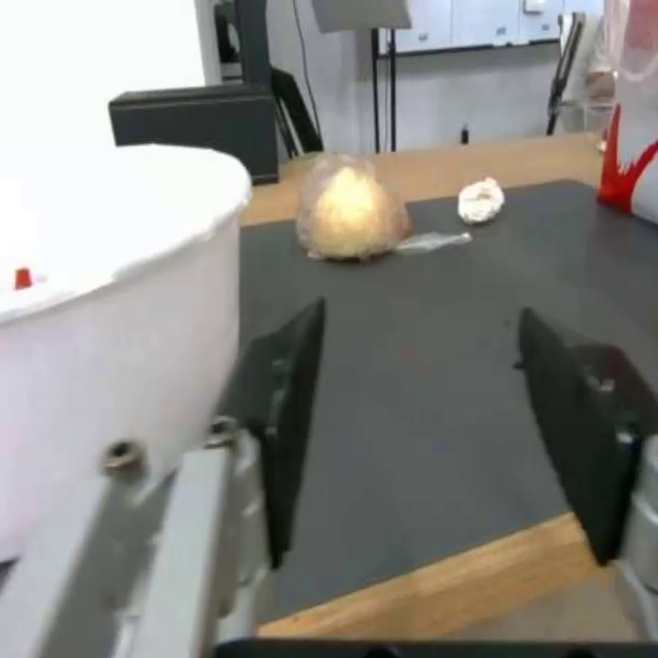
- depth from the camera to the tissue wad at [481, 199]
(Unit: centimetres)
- 49.0 cm
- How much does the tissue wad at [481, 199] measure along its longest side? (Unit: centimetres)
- 5.2 cm
